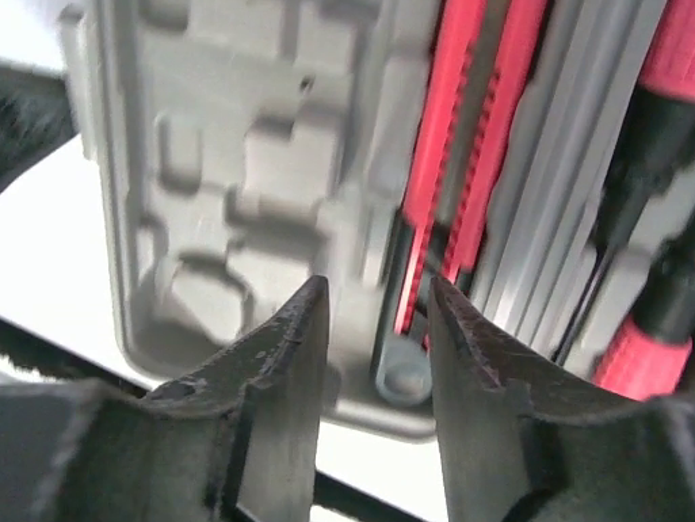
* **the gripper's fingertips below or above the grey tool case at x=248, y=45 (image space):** below
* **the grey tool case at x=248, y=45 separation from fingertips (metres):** 0.07
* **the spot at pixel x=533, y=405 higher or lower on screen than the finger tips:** lower
